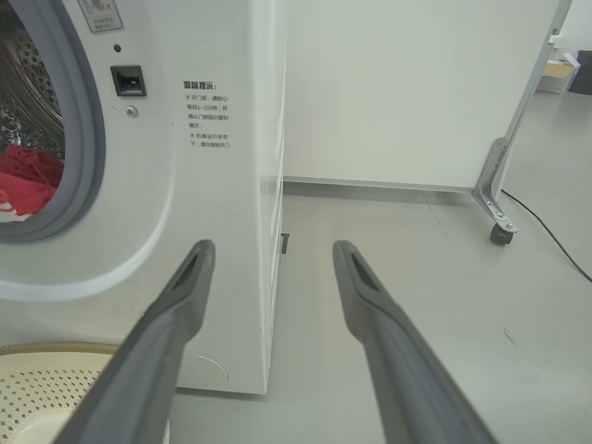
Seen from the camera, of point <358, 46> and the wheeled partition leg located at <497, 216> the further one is the wheeled partition leg located at <497, 216>.
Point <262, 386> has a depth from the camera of 0.42 metres.
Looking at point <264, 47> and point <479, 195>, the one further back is point <479, 195>.
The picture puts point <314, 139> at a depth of 0.82 metres.
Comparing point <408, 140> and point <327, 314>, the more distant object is point <408, 140>.
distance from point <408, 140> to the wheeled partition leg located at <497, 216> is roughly 0.29 metres
